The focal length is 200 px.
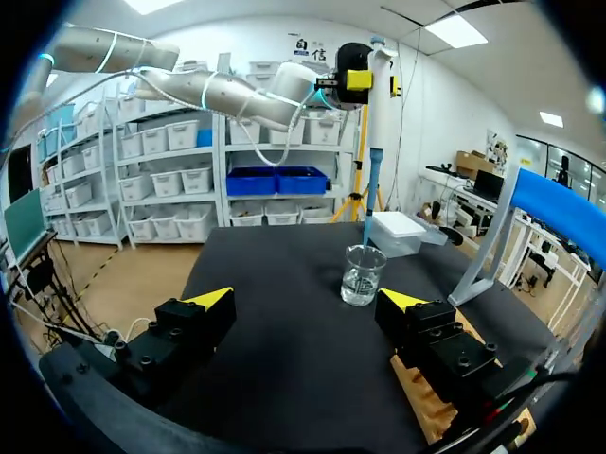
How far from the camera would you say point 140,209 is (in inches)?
67.73

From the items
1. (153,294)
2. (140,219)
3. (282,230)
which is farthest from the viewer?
(140,219)

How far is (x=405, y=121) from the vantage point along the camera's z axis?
214.8cm

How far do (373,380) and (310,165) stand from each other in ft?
7.08

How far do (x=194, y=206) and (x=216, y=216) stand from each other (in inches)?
10.13

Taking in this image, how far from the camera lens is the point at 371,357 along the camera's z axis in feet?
0.68

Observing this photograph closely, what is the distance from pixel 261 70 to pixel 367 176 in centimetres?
165.3

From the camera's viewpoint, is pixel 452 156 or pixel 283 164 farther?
pixel 452 156

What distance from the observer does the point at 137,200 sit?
4.634ft

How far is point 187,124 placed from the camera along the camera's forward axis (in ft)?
4.11

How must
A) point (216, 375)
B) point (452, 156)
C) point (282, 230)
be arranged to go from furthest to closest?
point (452, 156) > point (282, 230) > point (216, 375)

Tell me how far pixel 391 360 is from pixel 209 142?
177.1 centimetres

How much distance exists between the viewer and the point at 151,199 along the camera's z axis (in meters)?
1.46

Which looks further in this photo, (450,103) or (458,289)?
(450,103)

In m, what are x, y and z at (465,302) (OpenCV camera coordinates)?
(0.306, 0.157, 0.272)

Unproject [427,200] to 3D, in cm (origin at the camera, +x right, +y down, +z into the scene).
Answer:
(172.0, -29.3, 248.0)

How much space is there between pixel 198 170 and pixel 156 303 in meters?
1.13

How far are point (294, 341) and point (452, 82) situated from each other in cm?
377.7

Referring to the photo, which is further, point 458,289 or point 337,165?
point 337,165

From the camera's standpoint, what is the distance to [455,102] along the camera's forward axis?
2115 mm

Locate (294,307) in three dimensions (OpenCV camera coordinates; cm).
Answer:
(-1.9, 13.5, 29.2)

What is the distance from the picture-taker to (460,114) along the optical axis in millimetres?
2207

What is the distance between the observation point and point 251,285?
33.5 cm
